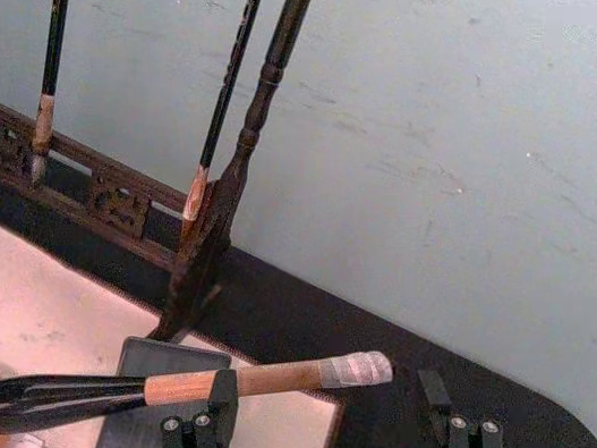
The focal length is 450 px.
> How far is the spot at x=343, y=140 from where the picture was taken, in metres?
About 0.43 m from the camera.
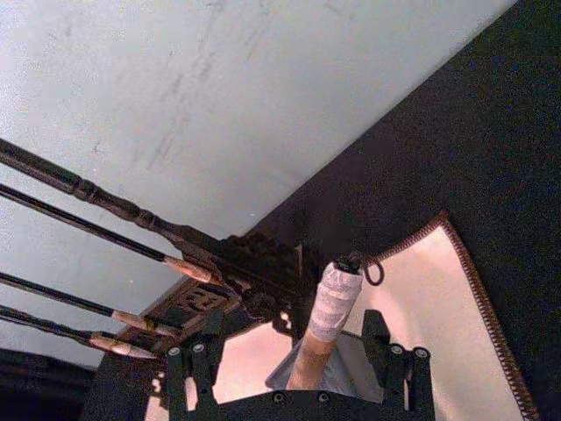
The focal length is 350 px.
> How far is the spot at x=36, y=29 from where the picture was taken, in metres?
About 0.30 m from the camera.
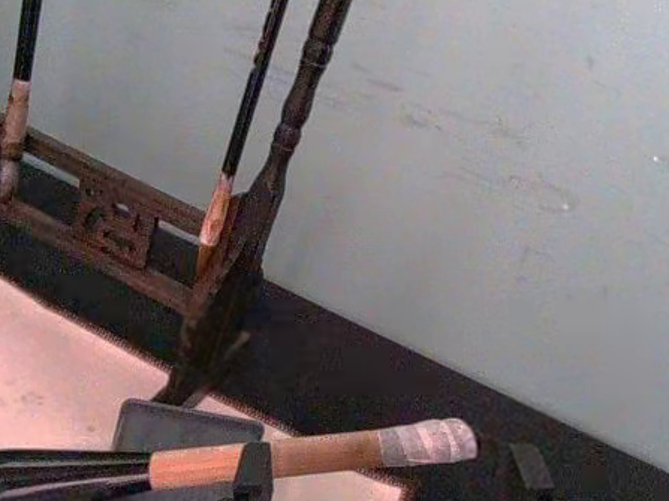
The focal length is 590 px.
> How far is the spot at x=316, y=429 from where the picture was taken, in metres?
About 0.35 m from the camera.
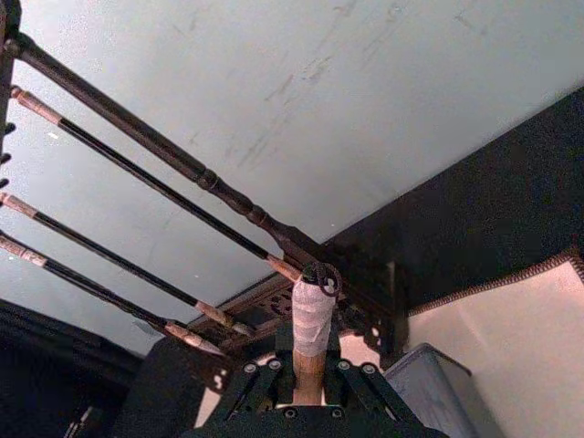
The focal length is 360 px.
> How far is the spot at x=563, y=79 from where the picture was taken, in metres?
About 0.30 m from the camera.
